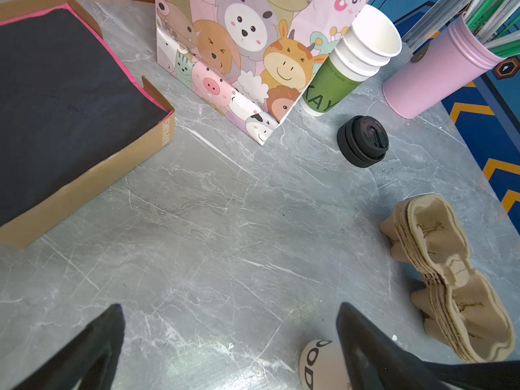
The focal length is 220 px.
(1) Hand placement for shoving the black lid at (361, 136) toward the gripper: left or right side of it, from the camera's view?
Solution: Right.
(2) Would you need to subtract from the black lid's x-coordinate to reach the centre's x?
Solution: Yes.
